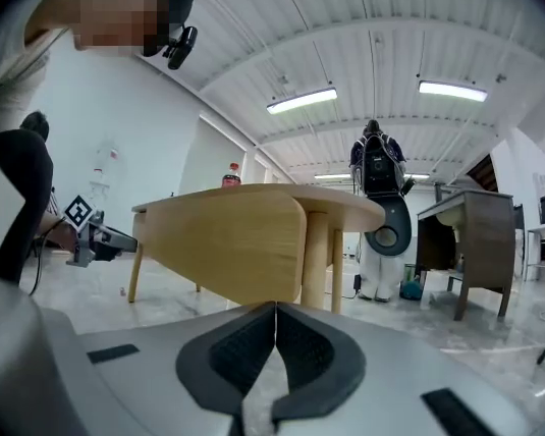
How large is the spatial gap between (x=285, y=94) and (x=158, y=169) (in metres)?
2.493

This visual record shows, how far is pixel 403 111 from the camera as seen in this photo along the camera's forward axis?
2034 millimetres

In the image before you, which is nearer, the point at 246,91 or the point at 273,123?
the point at 246,91

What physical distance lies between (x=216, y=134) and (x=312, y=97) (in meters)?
2.043

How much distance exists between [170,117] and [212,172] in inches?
50.65

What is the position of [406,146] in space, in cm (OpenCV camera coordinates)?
(334.7, -186.9, 292.5)

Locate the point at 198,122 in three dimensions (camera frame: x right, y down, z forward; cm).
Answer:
(-143.3, -184.2, 257.8)

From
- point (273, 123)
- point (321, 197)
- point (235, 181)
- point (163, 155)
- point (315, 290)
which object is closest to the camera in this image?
point (321, 197)

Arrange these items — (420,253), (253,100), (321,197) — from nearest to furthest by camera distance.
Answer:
(321,197) → (420,253) → (253,100)

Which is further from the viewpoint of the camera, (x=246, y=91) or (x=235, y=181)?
(x=246, y=91)

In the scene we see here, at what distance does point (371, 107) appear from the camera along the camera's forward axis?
2242 mm

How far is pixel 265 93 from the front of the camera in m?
2.435

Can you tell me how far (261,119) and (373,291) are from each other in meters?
3.691

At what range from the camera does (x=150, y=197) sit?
1.886 metres

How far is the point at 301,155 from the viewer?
14.650 ft

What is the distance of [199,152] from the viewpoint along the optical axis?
105.70 inches

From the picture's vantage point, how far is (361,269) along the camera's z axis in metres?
1.031

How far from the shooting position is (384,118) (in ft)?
7.736

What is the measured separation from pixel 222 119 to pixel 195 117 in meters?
0.716

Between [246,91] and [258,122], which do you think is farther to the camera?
[258,122]

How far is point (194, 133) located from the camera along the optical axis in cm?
244.6

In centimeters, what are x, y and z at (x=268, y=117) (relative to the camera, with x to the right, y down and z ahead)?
(-10.3, -221.5, 309.0)

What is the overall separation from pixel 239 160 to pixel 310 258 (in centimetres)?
387.5
